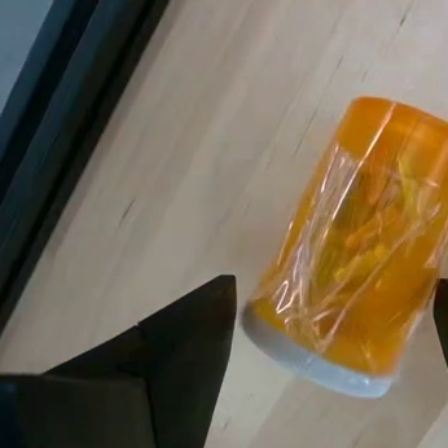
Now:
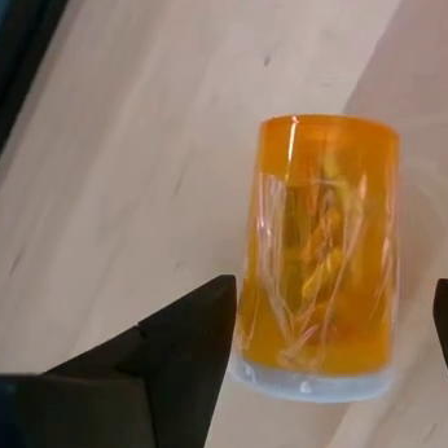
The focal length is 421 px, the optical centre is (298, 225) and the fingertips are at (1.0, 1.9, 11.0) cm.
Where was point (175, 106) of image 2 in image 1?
[300, 65]
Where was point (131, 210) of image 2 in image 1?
[247, 169]
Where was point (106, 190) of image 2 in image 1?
[223, 148]
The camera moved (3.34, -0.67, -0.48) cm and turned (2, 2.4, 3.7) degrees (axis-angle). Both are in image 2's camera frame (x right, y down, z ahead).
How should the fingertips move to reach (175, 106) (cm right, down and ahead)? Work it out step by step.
In image 1: (300, 65)
Lens distortion: small
With the camera's turn undone = (300, 65) rotated by (-2, -2.4, -3.7) degrees = (273, 82)
Parallax in x = 273 - 175 = 98 px
Pixels from centre = 273 - 298 = -25 px
Depth = (focal length * move right - pixels from centre * move ahead) / parallax = (421 * 3.34 - (-25) * (-0.48)) / 98 = (1406.14 - 12) / 98 = 1394.14 / 98 = 14.2 cm
Right of the camera = (x - centre x) * depth / focal length = (175 - 298) * 14.2 / 421 = -4.1 cm
Down from the camera = (y - centre y) * depth / focal length = (106 - 225) * 14.2 / 421 = -4.0 cm
Offset = (right, down, depth) - fingertips = (-4.1, -4.0, 14.2) - (1.0, 1.9, 11.0) = (-5.1, -5.9, 3.2) cm
If I closed now, would that point be between the fingertips? no
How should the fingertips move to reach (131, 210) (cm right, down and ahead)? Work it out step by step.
In image 1: (247, 169)
Lens distortion: small
With the camera's turn undone = (247, 169) rotated by (-2, -2.4, -3.7) degrees = (226, 188)
Parallax in x = 226 - 131 = 95 px
Pixels from centre = 226 - 298 = -72 px
Depth = (focal length * move right - pixels from centre * move ahead) / parallax = (421 * 3.34 - (-72) * (-0.48)) / 95 = (1406.14 - 34.56) / 95 = 1371.58 / 95 = 14.4 cm
Right of the camera = (x - centre x) * depth / focal length = (131 - 298) * 14.4 / 421 = -5.7 cm
Down from the camera = (y - centre y) * depth / focal length = (210 - 225) * 14.4 / 421 = -0.5 cm
Offset = (right, down, depth) - fingertips = (-5.7, -0.5, 14.4) - (1.0, 1.9, 11.0) = (-6.7, -2.4, 3.4) cm
If I closed now, would that point be between the fingertips? no
